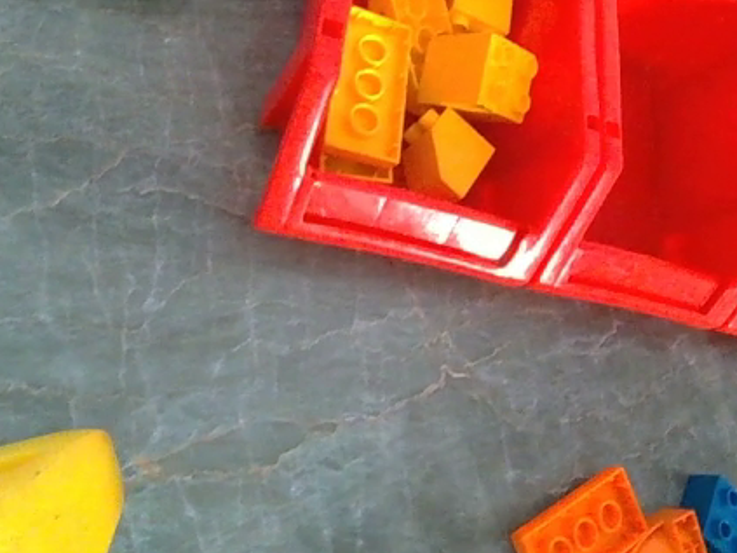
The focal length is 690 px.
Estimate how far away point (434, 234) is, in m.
0.28
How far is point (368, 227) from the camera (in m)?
0.26
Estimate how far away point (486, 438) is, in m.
0.30
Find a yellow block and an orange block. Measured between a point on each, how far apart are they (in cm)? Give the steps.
Yellow block: at (478, 75), depth ≈ 28.8 cm
Orange block: at (595, 524), depth ≈ 29.8 cm
Difference across the image ≈ 20.0 cm
Depth difference = 29.8 − 28.8 = 1.0 cm
Total distance = √(difference across the image² + depth difference²) = √(20.0² + 1.0²) = 20.0 cm
